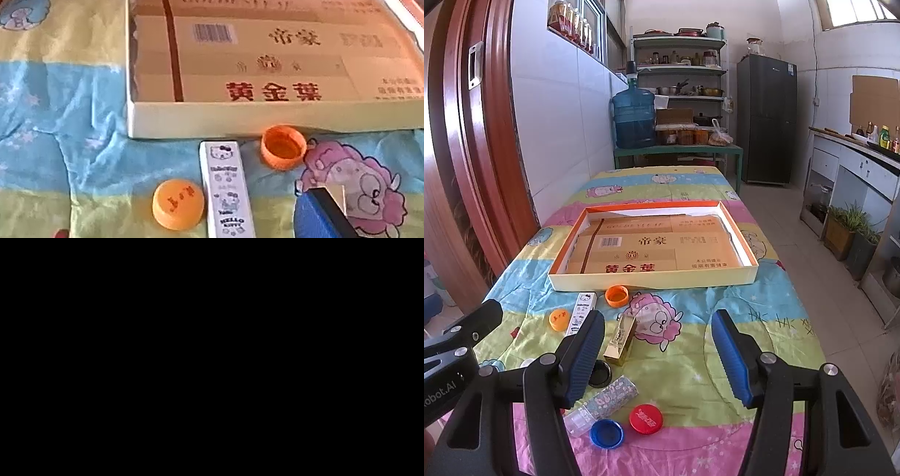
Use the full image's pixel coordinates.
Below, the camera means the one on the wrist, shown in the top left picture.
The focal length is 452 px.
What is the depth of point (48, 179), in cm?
27.0
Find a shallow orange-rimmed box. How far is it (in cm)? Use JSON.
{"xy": [311, 116], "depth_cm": 29.3}
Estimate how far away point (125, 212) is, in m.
0.252
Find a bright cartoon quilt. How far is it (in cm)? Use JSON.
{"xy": [40, 127], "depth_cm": 30.4}
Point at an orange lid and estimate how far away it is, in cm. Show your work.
Position in the image: (179, 202)
Opposite edges: (150, 205), (204, 205)
Size in pixels = 204 - 150 = 54 px
Real size ~ 3.1 cm
Distance = focal length * real size / size in pixels = 452 * 3.1 / 54 = 25.9 cm
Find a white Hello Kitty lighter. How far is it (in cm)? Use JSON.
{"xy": [228, 199], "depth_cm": 25.2}
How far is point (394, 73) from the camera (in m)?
0.362
